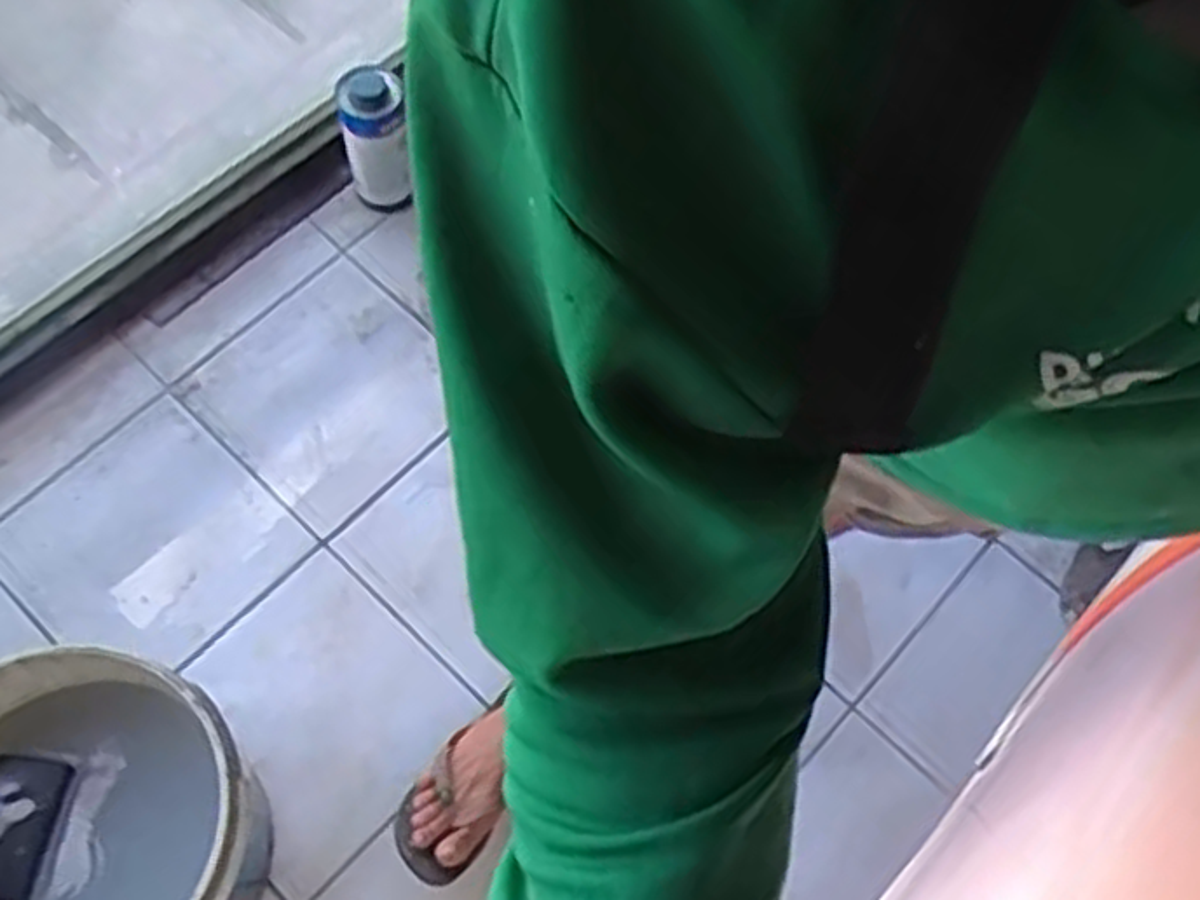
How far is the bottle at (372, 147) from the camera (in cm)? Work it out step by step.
Endpoints: (365, 64), (387, 212)
Actual span: about 19.2 cm
Apparent span = sqrt((387 - 365)^2 + (212 - 64)^2) = 150 px
Focal length: about 1140 px
Distance from the camera = focal length * actual span / apparent span = 1140 * 19.2 / 150 = 145.9 cm
